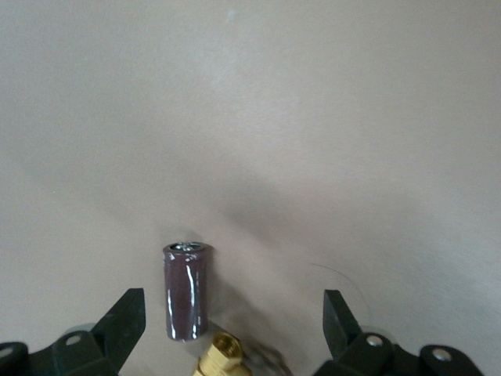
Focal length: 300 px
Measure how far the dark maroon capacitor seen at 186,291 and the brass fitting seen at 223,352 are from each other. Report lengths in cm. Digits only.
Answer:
4.9
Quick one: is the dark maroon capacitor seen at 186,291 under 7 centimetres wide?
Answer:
yes
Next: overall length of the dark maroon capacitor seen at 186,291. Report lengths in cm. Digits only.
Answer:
6.5
